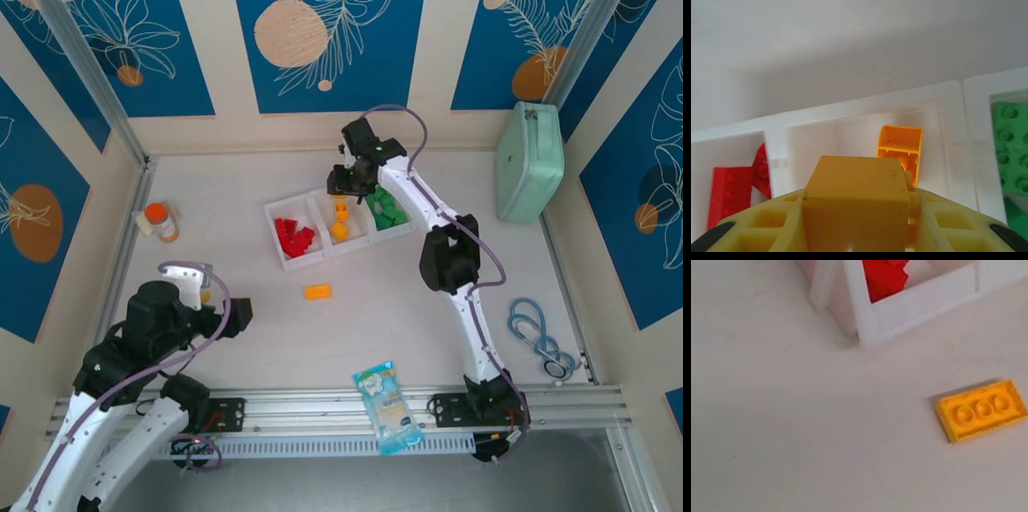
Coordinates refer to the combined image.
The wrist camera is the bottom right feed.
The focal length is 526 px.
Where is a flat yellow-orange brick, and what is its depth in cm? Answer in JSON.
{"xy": [983, 410], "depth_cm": 37.0}
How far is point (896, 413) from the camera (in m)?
0.357
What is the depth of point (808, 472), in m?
0.321
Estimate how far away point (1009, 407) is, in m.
0.373
